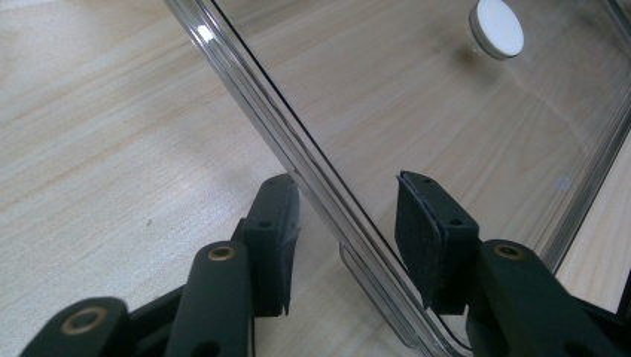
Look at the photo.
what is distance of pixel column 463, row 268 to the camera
Looks like 2.9 in.

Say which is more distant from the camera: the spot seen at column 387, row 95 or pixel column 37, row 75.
I'd go with the spot seen at column 387, row 95.

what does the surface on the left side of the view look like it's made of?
light wood or wood-look laminate

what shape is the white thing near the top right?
It's round, like a short disc or knob.

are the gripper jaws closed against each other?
no, they're apart

